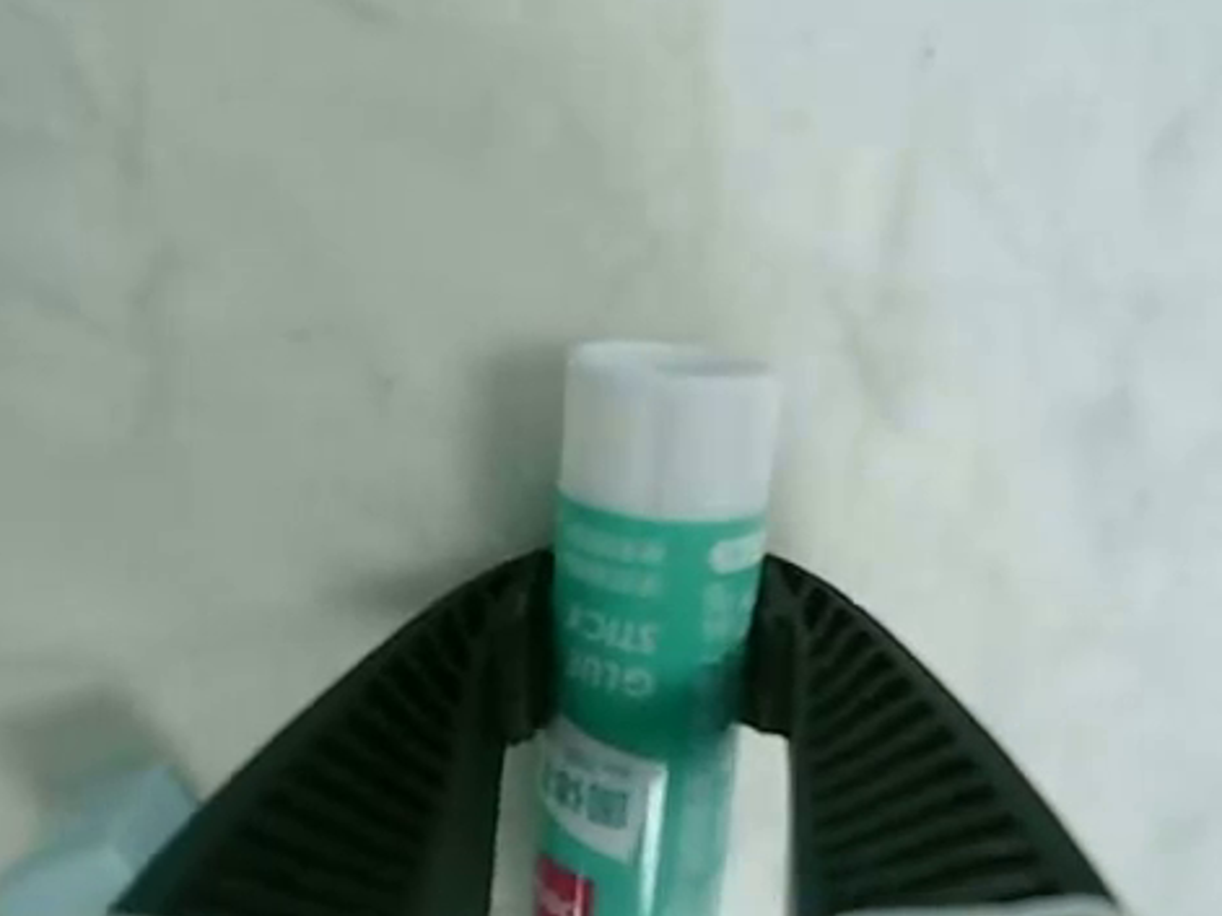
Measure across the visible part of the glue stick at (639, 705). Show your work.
Actual size ≈ 2.0 cm
Edge pixels: (556, 699), (734, 712)
Size in the image = sqrt((734 - 556)^2 + (712 - 699)^2) = 178 px
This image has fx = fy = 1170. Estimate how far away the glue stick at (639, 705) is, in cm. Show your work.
Depth = focal length * actual size / size in the image = 1170 * 2.0 / 178 = 13.1 cm
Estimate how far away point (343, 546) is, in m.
0.134
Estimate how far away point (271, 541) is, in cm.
13.3
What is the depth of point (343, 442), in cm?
13.1
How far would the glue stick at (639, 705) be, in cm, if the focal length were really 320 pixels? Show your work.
Depth = focal length * actual size / size in the image = 320 * 2.0 / 178 = 3.6 cm
